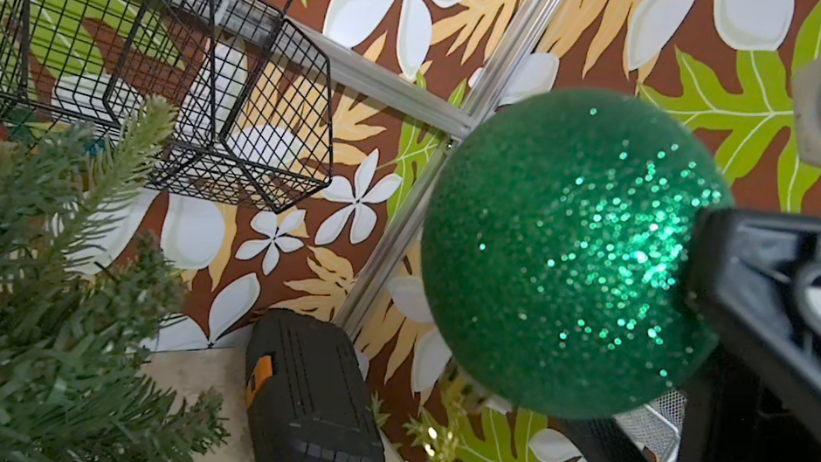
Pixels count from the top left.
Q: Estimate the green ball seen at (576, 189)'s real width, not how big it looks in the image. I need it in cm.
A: 4.2 cm
